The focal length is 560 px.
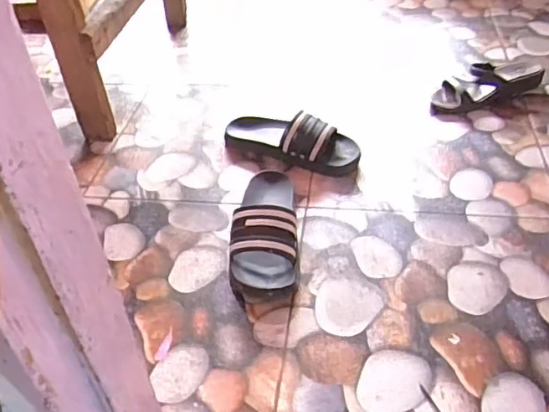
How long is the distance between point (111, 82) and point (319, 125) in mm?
605

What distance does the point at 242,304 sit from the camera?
78.5 cm

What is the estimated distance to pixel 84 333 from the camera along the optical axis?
0.371 meters

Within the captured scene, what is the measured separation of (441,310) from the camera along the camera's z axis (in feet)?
2.462

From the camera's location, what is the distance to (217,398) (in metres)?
0.679

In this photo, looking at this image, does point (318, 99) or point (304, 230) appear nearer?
point (304, 230)

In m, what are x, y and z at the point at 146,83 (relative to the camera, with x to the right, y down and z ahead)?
(-0.301, -0.287, 1.303)

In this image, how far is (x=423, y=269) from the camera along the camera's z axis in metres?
0.809

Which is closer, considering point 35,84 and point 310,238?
point 35,84

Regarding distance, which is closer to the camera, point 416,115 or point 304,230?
point 304,230

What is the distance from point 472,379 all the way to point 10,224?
0.568m

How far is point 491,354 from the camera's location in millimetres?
697

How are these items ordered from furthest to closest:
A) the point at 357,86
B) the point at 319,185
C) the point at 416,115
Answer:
the point at 357,86 > the point at 416,115 > the point at 319,185

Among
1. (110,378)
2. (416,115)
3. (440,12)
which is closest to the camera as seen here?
(110,378)

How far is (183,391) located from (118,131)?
0.614m

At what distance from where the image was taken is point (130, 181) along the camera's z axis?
101.3cm

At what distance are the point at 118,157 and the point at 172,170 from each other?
13.7 cm

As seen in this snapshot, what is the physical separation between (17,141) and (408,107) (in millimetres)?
970

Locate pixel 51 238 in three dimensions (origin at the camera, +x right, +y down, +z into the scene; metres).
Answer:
(-0.128, 0.018, 0.321)

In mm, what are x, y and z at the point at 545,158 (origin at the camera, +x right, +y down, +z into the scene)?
(462, -81, 963)

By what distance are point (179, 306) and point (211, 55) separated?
2.752ft

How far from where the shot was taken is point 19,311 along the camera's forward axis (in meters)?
0.313

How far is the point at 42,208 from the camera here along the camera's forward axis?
31.0cm
